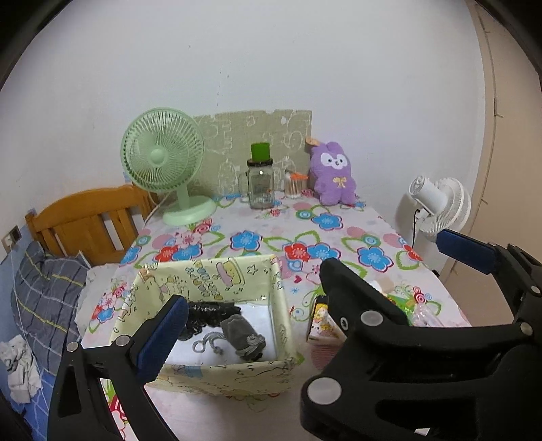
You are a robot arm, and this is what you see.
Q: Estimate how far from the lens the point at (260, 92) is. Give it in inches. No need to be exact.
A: roughly 21 inches
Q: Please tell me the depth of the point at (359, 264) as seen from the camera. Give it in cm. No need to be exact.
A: roughly 39 centimeters
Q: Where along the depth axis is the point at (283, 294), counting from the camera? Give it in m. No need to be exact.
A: roughly 0.22 meters
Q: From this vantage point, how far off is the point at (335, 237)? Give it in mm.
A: roughly 469 millimeters
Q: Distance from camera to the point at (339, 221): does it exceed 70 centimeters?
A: no
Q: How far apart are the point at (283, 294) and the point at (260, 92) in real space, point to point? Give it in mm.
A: roughly 598 millimeters
